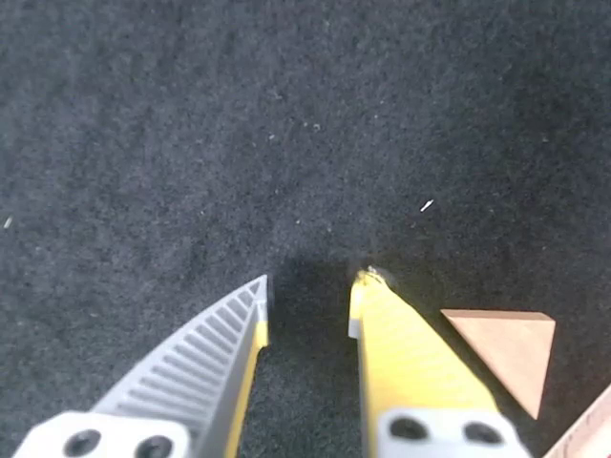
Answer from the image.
The point at (579, 299) and the plain wooden triangle at (506, 348): distance, in meters?
Answer:
about 0.030 meters
Please compute the straight-line distance between the point at (482, 111) and the point at (59, 265). Use meters.
Answer:
about 0.130 meters
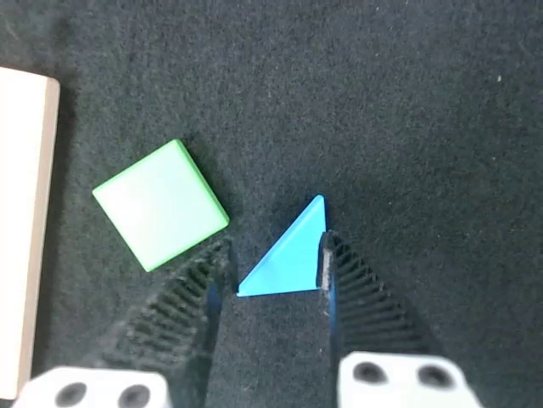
The light blue triangle at (291, 253) and the point at (38, 120): distance, in meters?
Answer:
about 0.100 meters
Please compute the straight-line distance between the green square at (160, 204) and the point at (413, 42). Use meters.
Answer:
about 0.106 meters
